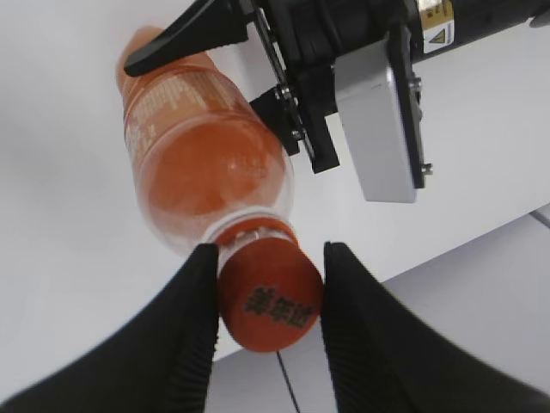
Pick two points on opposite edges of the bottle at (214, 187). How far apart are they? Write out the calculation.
Physical span ≈ 6.1 cm
Opposite edges: (157, 229), (279, 141)
Span in pixels = sqrt((279 - 157)^2 + (229 - 141)^2) = 150 px
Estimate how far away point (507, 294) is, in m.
0.583
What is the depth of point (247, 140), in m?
0.161
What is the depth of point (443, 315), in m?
0.593
